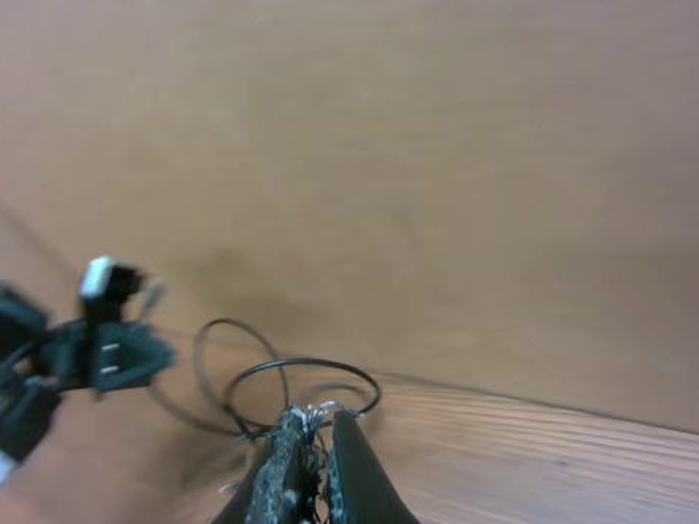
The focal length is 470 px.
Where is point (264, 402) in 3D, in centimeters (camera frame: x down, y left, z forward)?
(21.9, 13.3, 73.0)

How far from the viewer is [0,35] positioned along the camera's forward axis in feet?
1.51

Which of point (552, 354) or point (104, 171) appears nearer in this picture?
point (552, 354)

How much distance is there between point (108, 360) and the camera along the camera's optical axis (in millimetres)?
427

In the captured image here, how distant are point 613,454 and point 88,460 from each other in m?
0.80

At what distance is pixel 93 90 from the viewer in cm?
46.6

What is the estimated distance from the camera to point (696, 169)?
0.919 feet

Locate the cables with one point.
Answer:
(305,361)

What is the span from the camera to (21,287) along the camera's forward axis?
36.08 inches

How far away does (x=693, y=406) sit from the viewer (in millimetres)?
447

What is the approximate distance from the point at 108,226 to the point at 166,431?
0.35m

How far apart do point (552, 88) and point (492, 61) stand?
0.124 feet

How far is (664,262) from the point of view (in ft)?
1.11

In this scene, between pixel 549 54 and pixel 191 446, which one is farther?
pixel 191 446

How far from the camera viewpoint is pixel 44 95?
512mm

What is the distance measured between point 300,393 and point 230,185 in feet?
1.18

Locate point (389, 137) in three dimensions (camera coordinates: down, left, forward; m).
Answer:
(-0.094, -0.030, 0.357)

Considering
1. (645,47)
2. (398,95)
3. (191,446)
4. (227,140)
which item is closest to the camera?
(645,47)
